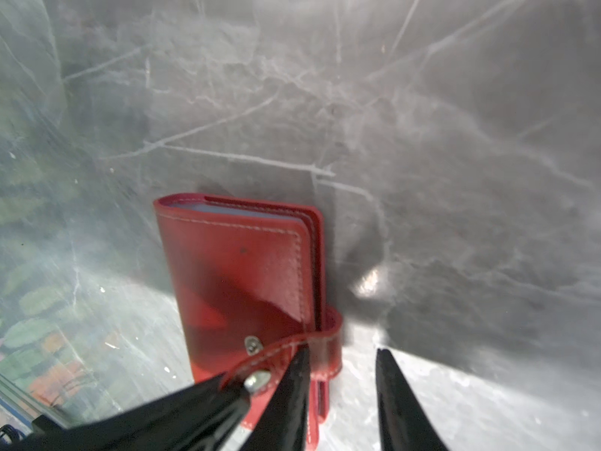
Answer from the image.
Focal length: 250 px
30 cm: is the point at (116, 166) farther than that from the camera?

No

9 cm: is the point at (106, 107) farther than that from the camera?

Yes

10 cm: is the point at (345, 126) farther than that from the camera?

No

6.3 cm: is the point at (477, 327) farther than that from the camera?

Yes

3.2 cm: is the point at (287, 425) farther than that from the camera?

Yes

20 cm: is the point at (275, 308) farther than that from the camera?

No

